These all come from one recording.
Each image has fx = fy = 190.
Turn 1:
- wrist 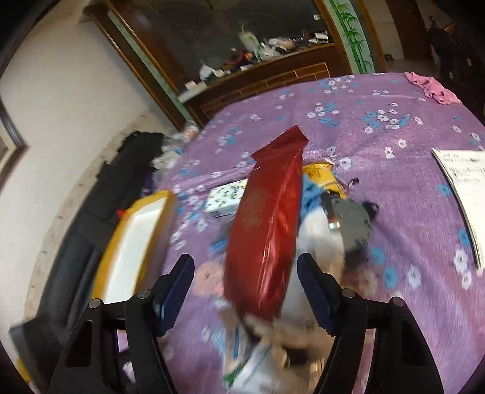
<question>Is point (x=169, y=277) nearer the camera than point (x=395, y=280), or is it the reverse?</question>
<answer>Point (x=169, y=277).</answer>
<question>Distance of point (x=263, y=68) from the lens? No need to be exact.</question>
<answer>About 1187 mm.</answer>
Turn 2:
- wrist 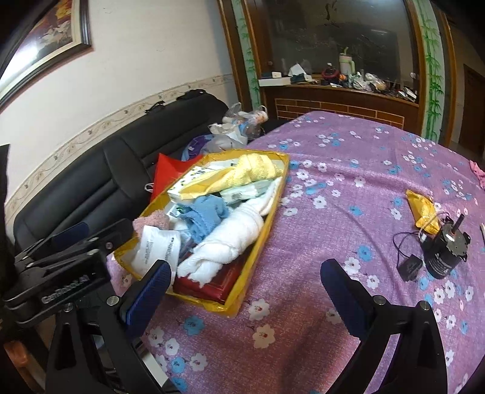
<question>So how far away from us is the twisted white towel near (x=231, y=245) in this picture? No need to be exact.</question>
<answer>About 170 mm.</answer>
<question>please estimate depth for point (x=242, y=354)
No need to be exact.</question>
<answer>About 140 mm.</answer>
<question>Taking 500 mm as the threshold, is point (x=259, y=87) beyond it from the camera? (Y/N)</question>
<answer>Y.</answer>
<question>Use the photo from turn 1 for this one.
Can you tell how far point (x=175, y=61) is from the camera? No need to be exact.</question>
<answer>About 1250 mm.</answer>
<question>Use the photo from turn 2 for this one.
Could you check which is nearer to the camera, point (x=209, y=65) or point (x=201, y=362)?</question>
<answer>Point (x=201, y=362).</answer>
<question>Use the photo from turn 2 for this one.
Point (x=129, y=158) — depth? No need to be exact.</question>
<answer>About 920 mm.</answer>
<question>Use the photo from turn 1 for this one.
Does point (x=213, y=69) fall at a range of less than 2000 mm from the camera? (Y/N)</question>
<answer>Y.</answer>
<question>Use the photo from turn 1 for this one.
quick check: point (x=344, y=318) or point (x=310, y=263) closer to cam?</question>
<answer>Point (x=344, y=318).</answer>
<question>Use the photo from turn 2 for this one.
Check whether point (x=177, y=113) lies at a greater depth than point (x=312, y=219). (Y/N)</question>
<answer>Y.</answer>
